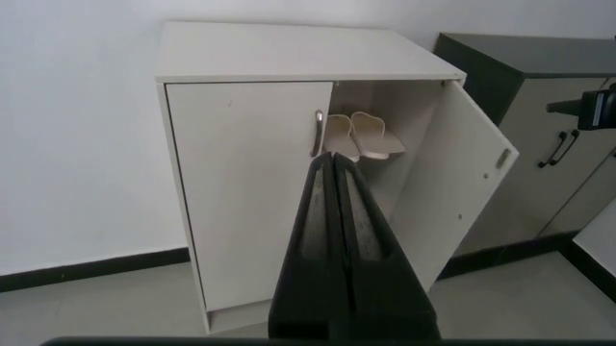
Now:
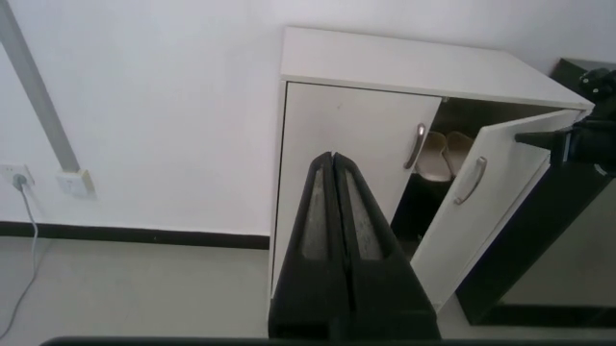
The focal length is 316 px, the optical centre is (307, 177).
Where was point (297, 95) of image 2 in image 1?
[180, 97]
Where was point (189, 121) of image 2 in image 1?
[74, 138]
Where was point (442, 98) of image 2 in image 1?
[333, 82]
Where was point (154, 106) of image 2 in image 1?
[24, 126]
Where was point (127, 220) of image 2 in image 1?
[21, 262]
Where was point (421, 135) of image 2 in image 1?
[320, 120]
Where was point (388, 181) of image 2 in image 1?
[297, 172]
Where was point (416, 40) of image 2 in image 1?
[307, 26]
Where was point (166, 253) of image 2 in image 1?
[80, 288]
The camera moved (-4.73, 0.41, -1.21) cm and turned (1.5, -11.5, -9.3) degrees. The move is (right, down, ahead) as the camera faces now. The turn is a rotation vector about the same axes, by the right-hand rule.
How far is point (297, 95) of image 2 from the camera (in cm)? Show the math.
Match in image 1: (180, 97)
Lens distortion: small
Corrected for the turn = (180, 97) rotated by (-1.5, 11.5, 9.3) degrees = (262, 96)
Shift in x = 262 - 297 = -35 px
Pixels from centre = 262 - 307 = -45 px
Depth = (focal length · move right - pixels from centre · move ahead) / shift = (316 · (-4.73) - (-45) · (-1.21)) / (-35) = (-1494.68 - 54.45) / (-35) = -1549.13 / (-35) = 44.3 cm
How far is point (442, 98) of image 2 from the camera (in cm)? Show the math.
Match in image 1: (333, 82)
Lens distortion: small
Corrected for the turn = (333, 82) rotated by (-1.5, 11.5, 9.3) degrees = (413, 98)
Shift in x = 413 - 442 = -29 px
Pixels from centre = 413 - 307 = 106 px
Depth = (focal length · move right - pixels from centre · move ahead) / shift = (316 · (-4.73) - 106 · (-1.21)) / (-29) = (-1494.68 - (-128.26)) / (-29) = -1366.42 / (-29) = 47.1 cm
